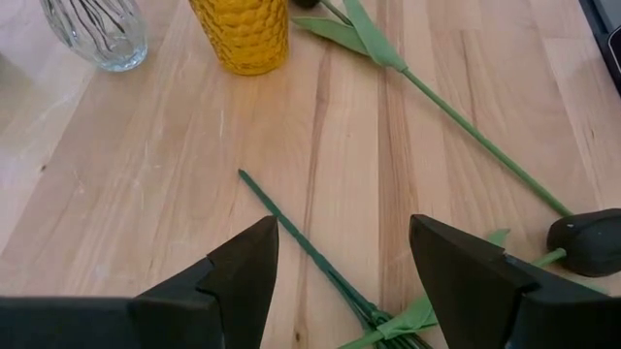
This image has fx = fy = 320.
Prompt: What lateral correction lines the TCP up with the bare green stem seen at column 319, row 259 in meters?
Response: 0.006m left.

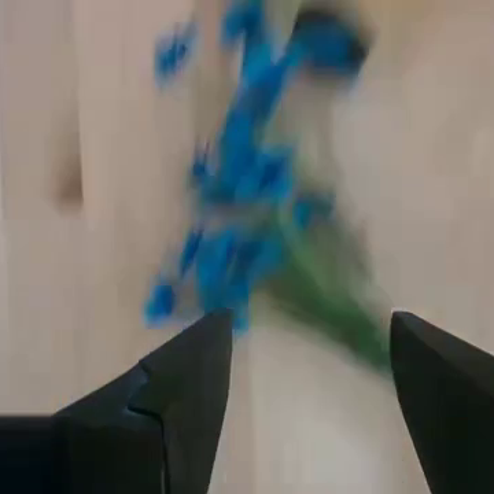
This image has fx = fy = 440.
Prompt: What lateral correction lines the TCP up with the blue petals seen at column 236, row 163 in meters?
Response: 0.033m left.

